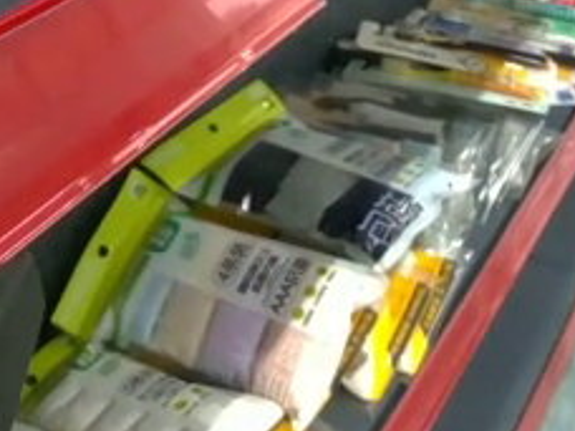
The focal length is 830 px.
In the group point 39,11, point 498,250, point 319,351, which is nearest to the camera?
point 39,11

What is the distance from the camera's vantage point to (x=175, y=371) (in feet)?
2.07

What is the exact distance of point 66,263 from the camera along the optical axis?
69.3 centimetres

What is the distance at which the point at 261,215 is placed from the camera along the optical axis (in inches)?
26.39

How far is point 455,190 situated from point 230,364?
0.765 feet

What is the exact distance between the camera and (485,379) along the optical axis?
1094 mm

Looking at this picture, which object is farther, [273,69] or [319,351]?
[273,69]

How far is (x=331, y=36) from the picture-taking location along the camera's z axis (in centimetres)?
100.8

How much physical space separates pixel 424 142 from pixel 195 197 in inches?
9.42

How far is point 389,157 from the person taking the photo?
706mm

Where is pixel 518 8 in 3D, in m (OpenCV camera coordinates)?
(0.301, -0.266, 1.114)

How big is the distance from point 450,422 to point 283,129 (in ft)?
1.64

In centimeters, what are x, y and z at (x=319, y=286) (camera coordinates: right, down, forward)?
(2.3, 5.3, 60.5)

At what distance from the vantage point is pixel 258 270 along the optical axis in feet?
2.06

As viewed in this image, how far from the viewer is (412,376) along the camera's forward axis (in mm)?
635

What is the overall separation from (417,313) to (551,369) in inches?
22.36

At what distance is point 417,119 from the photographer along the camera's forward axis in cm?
83.7

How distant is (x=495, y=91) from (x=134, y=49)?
79.3 cm

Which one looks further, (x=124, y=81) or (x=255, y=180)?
(x=255, y=180)

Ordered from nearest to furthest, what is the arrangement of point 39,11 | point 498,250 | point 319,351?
1. point 39,11
2. point 319,351
3. point 498,250

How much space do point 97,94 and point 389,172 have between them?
1.641 ft

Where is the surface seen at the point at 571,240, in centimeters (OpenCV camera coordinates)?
(44.3, 4.1, 129.2)
